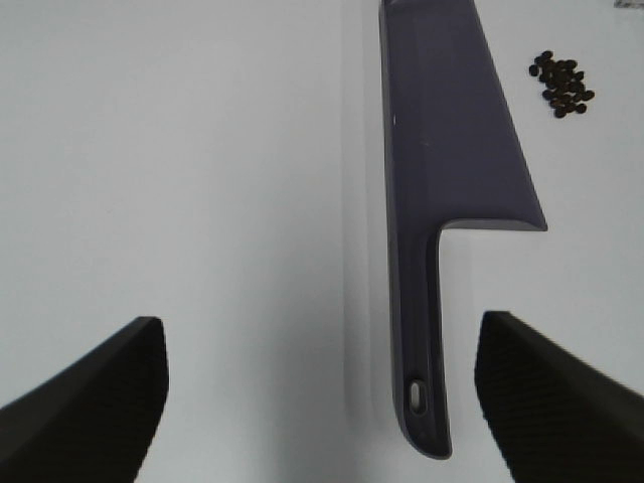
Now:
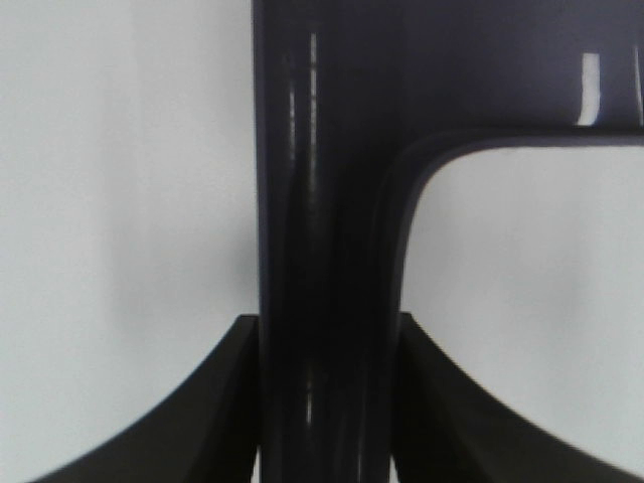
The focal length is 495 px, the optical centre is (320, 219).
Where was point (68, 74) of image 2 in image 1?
[258, 173]
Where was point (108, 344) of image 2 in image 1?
[270, 311]
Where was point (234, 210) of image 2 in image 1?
[338, 238]
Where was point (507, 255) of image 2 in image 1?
[484, 262]
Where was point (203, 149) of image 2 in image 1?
[322, 207]
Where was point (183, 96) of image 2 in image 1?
[312, 183]
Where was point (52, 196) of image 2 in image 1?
[245, 230]
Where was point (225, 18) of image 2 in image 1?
[332, 149]
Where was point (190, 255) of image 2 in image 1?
[315, 261]
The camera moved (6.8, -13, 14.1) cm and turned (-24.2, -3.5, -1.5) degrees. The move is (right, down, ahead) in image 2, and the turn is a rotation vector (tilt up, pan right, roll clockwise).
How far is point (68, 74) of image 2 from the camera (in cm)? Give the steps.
In image 1: (258, 173)
Lens distortion: small
Without the rotation = (258, 173) rotated by (24.2, 3.5, 1.5) degrees = (287, -62)
Parallax in x = 287 - 68 = 219 px
Pixels from centre = 287 - 320 = -33 px
Depth = (focal length * move right - pixels from centre * move ahead) / parallax = (495 * 6.8 - (-33) * 14.1) / 219 = (3366 - (-465.3)) / 219 = 3831.3 / 219 = 17.5 cm
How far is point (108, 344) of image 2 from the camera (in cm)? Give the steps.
In image 1: (270, 311)
Lens distortion: small
Without the rotation = (270, 311) rotated by (24.2, 3.5, 1.5) degrees = (301, 98)
Parallax in y = 98 - 344 = -246 px
Pixels from centre = 98 - 219 = -121 px
Depth = (focal length * move down - pixels from centre * move ahead) / parallax = (495 * (-13) - (-121) * 14.1) / (-246) = (-6435 - (-1706.1)) / (-246) = -4728.9 / (-246) = 19.2 cm
